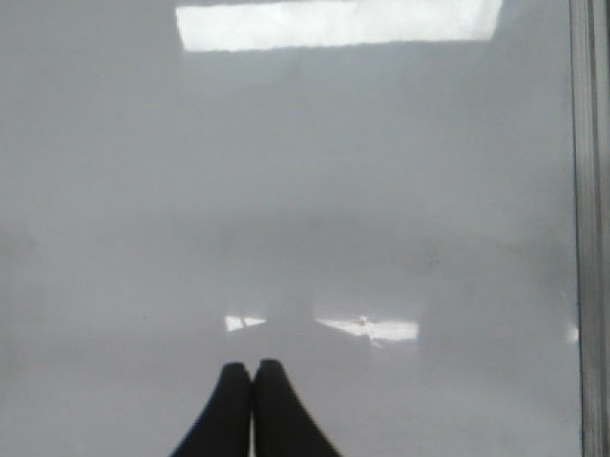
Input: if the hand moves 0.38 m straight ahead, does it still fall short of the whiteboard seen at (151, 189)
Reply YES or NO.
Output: NO
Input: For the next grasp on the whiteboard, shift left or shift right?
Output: Left
